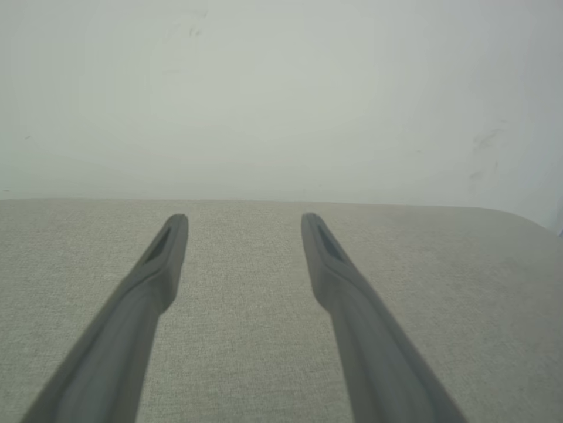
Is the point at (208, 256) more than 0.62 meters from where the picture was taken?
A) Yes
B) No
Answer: B
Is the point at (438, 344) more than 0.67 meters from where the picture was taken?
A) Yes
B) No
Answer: B
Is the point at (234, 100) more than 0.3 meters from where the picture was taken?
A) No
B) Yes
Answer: B
